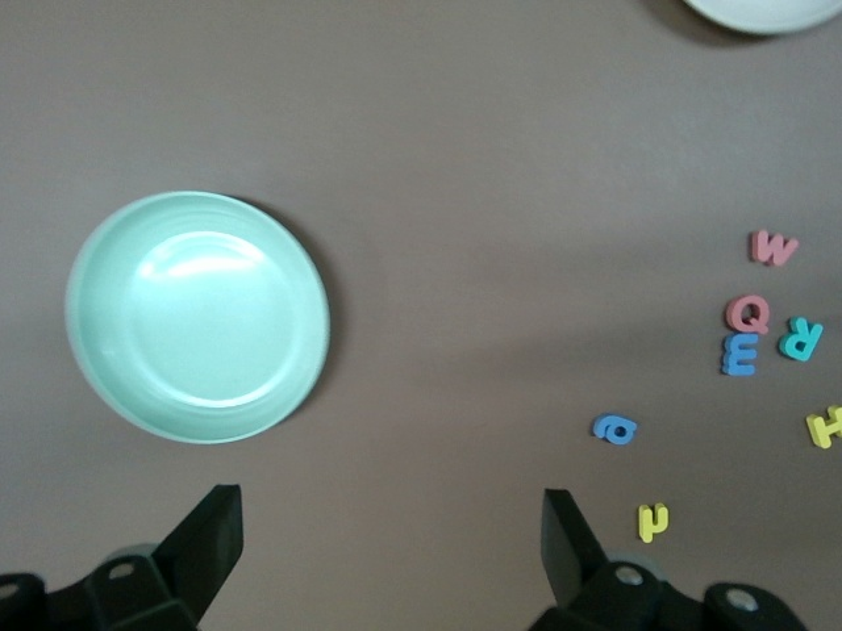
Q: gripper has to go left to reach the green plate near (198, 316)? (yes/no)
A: yes
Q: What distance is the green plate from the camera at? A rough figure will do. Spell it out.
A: sixteen inches
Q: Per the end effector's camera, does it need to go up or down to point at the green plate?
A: up
